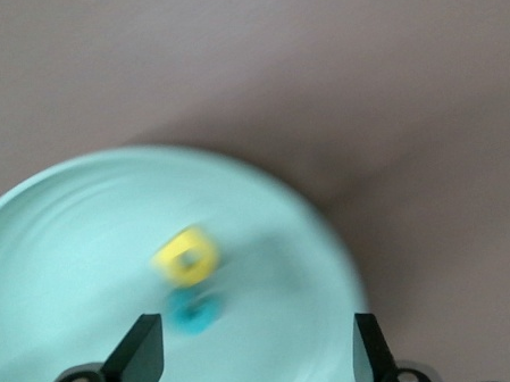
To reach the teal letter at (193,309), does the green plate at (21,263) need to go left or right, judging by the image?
right
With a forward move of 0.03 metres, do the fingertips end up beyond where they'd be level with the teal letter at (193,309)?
no
